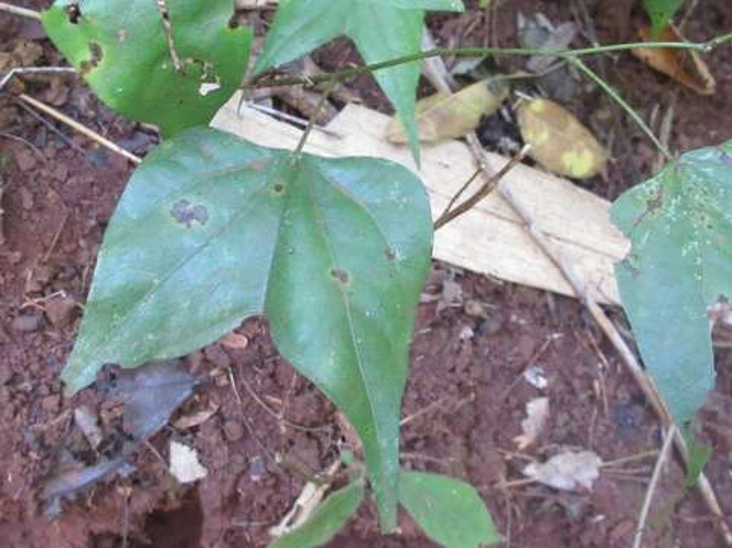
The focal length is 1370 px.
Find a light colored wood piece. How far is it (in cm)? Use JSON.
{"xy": [489, 218], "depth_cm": 58.9}
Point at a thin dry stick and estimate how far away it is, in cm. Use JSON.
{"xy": [79, 128], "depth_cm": 54.4}
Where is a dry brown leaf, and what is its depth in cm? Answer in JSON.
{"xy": [452, 111], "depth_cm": 58.9}
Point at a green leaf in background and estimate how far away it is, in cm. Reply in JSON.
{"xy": [273, 268], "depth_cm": 43.9}
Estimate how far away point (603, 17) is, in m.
0.632
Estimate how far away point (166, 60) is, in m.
0.443
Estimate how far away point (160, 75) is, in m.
0.444
